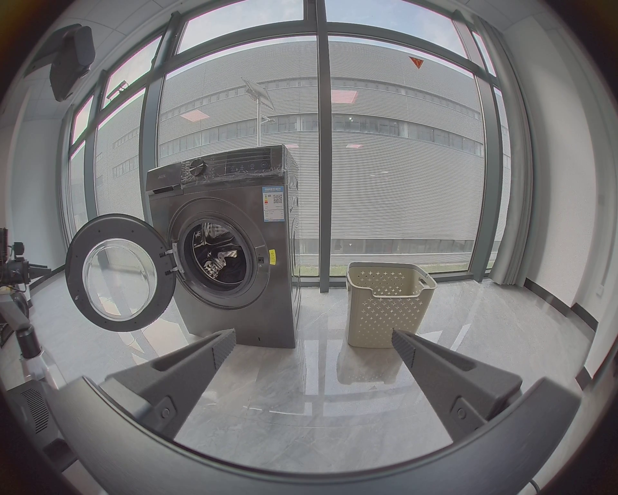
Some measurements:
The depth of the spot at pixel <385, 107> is 82.5 cm.
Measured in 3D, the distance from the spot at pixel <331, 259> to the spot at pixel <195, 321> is 90.8 cm.
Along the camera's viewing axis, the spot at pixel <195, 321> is 67.6 cm out.
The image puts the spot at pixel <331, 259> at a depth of 117.8 cm.
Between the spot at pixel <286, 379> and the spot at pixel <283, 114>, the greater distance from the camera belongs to the spot at pixel <283, 114>.
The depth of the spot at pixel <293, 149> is 101.3 cm.
